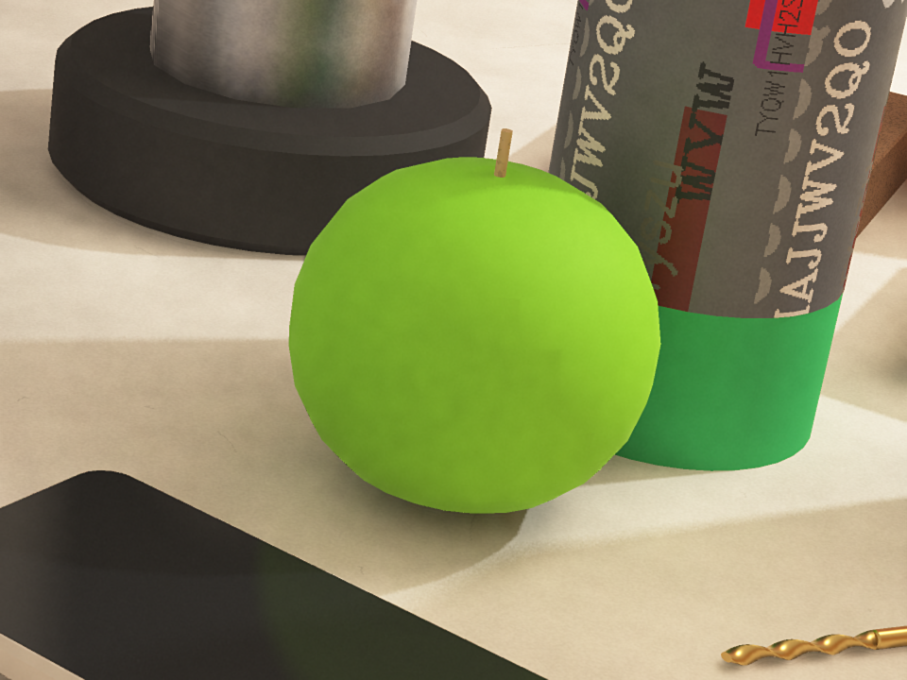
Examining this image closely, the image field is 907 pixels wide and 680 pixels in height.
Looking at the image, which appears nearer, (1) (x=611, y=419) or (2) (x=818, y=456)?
(1) (x=611, y=419)

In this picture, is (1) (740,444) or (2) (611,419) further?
(1) (740,444)

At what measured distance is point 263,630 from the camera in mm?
446

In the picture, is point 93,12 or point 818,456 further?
point 93,12

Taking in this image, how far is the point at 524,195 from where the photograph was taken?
0.49 metres

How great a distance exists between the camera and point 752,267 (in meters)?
0.54

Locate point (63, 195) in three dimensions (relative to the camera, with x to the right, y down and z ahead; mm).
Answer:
(-110, -41, 660)

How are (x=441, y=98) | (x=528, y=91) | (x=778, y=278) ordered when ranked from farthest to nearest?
1. (x=528, y=91)
2. (x=441, y=98)
3. (x=778, y=278)

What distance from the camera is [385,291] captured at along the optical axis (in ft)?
1.58

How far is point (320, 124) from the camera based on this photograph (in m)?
0.64

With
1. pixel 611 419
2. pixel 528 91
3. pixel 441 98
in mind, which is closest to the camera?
pixel 611 419

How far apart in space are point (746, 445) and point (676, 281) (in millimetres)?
47

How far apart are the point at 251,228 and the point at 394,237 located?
15.6cm

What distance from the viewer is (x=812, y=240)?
0.54m

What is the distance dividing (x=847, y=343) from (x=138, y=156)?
0.659ft

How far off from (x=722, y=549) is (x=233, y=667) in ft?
0.44

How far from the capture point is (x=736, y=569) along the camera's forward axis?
51.4 cm

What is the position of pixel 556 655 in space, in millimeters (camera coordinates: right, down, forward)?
(21, 63, 469)

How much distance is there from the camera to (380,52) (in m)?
0.66

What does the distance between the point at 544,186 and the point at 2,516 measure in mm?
133

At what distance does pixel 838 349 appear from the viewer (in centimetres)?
63.9

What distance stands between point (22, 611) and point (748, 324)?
0.19 metres

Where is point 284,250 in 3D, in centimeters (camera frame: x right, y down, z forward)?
(-4.6, -2.4, 64.1)
